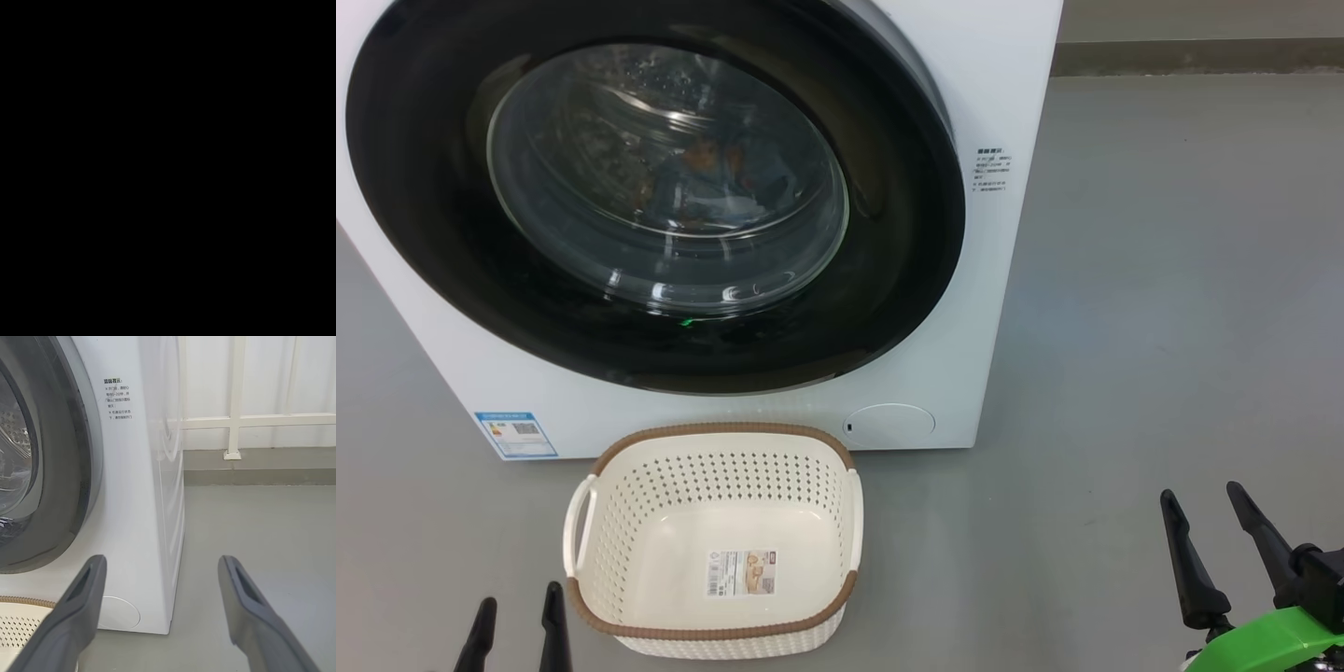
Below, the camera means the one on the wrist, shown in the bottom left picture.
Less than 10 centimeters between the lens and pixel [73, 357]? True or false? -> False
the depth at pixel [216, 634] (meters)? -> Around 0.573 meters.
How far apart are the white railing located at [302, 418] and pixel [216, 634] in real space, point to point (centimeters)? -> approx 84.3 centimeters
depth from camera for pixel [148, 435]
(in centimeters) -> The depth is 35.4 centimeters.
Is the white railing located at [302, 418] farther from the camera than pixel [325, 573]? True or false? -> True
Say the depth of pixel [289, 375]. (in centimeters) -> I'd say 102.8 centimeters.
